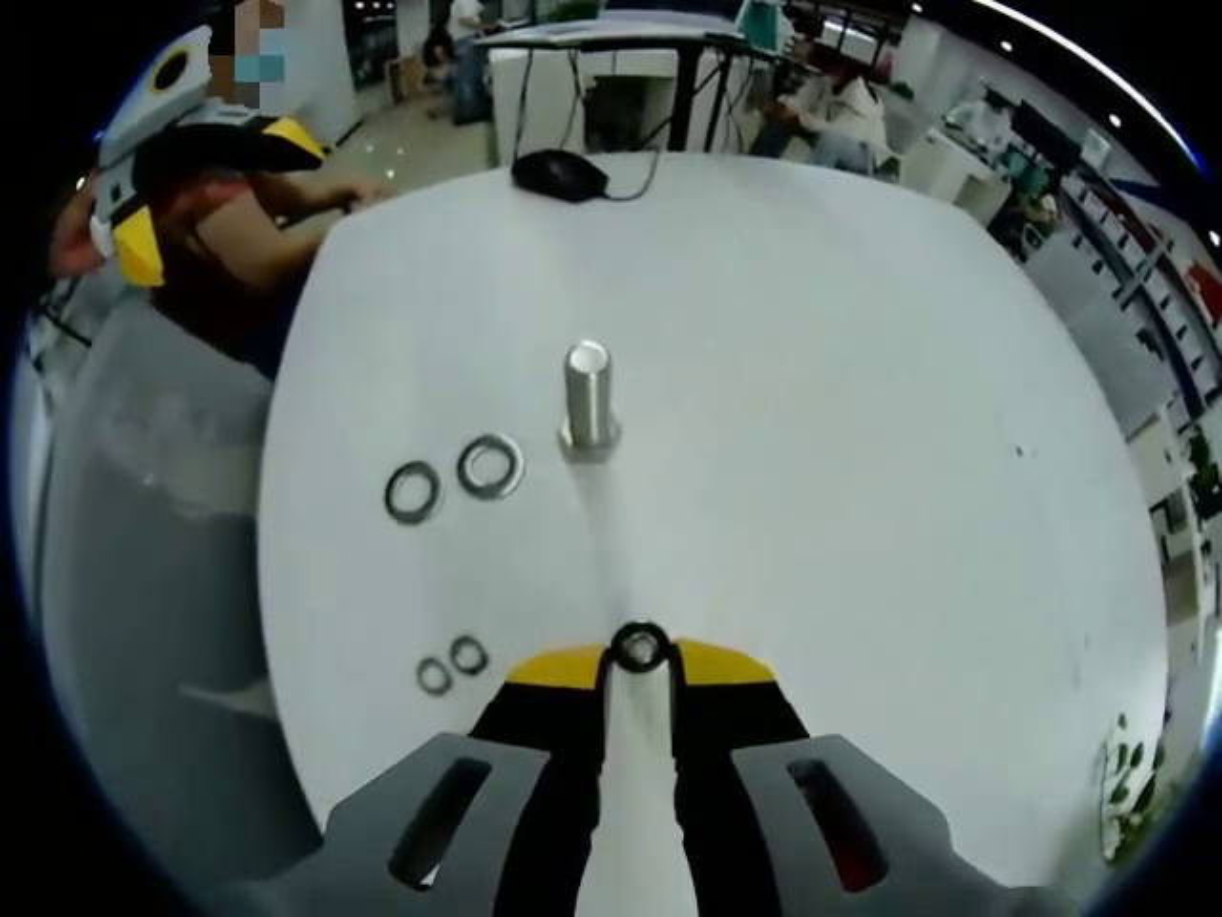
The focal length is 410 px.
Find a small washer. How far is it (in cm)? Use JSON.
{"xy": [493, 440], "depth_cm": 21.1}
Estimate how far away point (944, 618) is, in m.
0.180
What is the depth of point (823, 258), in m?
0.314
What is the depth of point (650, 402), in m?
0.228
